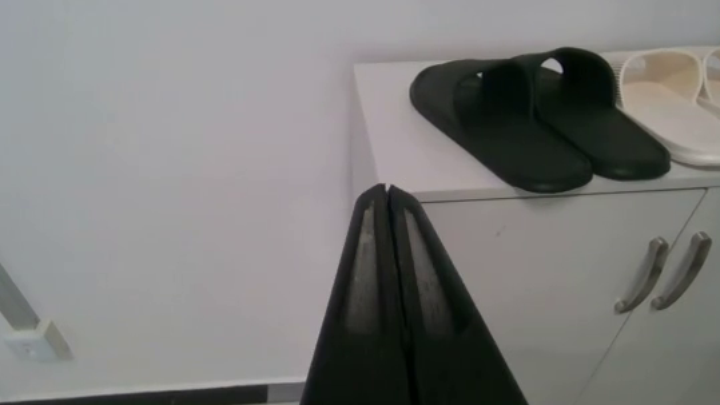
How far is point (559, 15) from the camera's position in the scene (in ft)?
1.676

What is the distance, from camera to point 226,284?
2.227 feet

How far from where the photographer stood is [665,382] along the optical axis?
1.613 feet

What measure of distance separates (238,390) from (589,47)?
0.824m

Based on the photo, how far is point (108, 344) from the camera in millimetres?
734

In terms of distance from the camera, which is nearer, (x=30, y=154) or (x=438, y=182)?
(x=438, y=182)

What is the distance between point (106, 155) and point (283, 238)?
0.256 m

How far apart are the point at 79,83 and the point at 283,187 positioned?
0.264m

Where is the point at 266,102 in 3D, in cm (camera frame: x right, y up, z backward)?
(-11.3, 12.0, -52.2)

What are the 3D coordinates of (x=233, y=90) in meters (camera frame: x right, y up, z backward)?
(-0.150, 0.131, -0.510)

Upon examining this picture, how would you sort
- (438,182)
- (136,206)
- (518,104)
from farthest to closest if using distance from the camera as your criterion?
1. (136,206)
2. (518,104)
3. (438,182)

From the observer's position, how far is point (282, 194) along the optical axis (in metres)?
0.596

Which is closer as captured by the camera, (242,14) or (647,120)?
(647,120)

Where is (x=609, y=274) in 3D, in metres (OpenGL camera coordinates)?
(0.209, -0.061, -0.362)

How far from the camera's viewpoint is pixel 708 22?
21.23 inches

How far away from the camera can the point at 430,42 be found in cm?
51.0

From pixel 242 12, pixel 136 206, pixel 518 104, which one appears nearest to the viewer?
pixel 518 104

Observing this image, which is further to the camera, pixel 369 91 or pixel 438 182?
pixel 369 91

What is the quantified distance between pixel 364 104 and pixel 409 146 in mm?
89

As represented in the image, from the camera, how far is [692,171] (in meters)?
0.318

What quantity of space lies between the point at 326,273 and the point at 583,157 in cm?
45.6

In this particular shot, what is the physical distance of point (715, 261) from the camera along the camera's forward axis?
0.370 m

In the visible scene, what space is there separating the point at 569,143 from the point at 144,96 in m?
0.449
